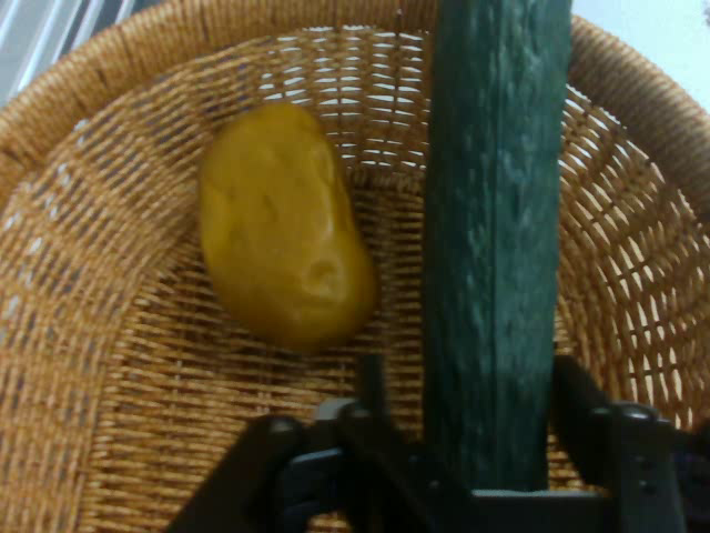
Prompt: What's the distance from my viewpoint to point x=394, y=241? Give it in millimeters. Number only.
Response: 275

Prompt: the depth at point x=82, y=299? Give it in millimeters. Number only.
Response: 262

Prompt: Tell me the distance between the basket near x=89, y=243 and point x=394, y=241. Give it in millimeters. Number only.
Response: 120

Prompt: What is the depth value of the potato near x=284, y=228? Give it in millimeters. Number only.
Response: 230

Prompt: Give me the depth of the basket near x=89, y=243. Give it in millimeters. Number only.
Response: 263

